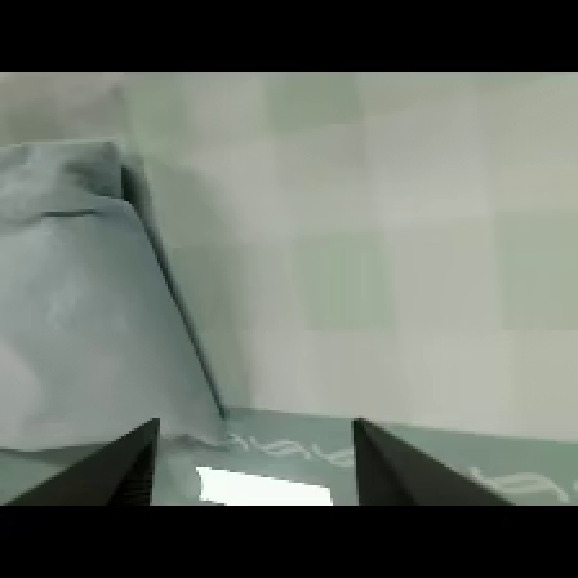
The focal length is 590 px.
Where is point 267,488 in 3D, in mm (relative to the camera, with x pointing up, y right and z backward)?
(-85, 8, -301)

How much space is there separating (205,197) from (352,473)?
0.14 meters

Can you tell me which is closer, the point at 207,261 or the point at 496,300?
the point at 496,300

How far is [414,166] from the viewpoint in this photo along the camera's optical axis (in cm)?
21.4

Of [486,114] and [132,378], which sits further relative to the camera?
[132,378]

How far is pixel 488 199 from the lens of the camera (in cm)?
20.3

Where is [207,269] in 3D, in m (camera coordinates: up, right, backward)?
(0.024, -0.020, -0.278)

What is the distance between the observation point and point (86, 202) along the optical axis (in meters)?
0.27

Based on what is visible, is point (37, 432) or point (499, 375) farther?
point (37, 432)

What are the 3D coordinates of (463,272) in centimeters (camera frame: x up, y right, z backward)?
(1.8, 7.7, -21.4)

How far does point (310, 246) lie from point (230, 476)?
0.448 feet

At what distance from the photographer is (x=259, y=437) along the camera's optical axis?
29.3cm

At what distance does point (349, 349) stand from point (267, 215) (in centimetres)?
6.7

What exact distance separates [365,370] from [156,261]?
0.370 ft

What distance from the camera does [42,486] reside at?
0.14m

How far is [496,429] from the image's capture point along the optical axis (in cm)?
22.3

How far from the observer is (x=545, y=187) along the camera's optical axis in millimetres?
193

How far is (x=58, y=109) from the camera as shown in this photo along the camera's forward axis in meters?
0.30

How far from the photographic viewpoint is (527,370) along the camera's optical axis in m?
0.21

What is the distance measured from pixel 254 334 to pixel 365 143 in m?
0.10

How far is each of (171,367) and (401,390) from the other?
0.353ft
